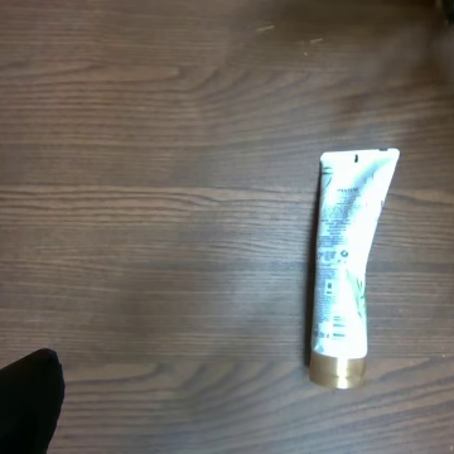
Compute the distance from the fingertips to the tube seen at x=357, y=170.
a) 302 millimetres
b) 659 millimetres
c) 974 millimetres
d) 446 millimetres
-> a) 302 millimetres
